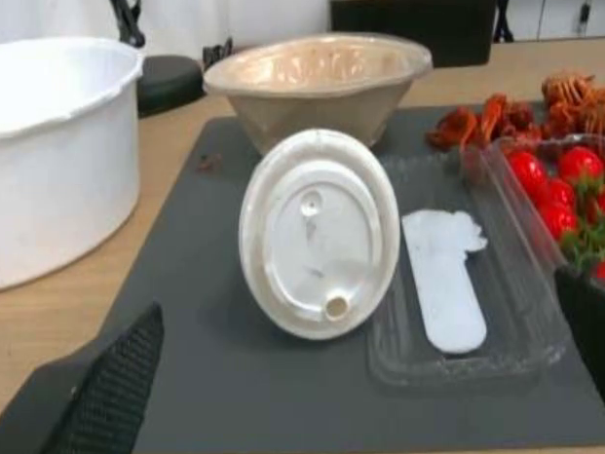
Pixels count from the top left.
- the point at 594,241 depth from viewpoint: 29.9cm.
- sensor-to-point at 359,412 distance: 23.7cm.
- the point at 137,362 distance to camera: 10.6cm.
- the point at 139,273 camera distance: 35.1cm.
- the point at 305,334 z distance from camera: 26.9cm.
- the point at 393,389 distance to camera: 24.7cm.
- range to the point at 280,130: 43.5cm.
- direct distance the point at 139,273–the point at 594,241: 31.2cm.
